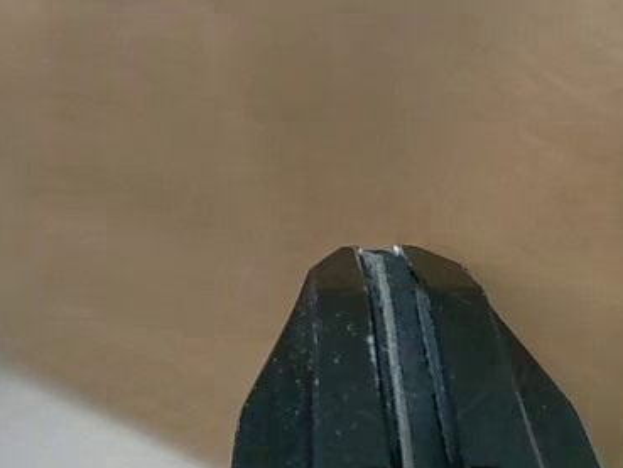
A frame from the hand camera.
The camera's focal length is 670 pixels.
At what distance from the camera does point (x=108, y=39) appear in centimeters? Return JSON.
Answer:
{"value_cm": 11}
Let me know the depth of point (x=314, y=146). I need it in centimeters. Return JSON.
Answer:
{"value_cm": 10}
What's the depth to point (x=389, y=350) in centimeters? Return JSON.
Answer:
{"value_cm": 7}
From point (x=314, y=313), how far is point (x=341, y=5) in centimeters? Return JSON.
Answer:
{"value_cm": 4}
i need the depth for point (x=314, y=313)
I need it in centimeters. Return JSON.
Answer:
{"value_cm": 7}
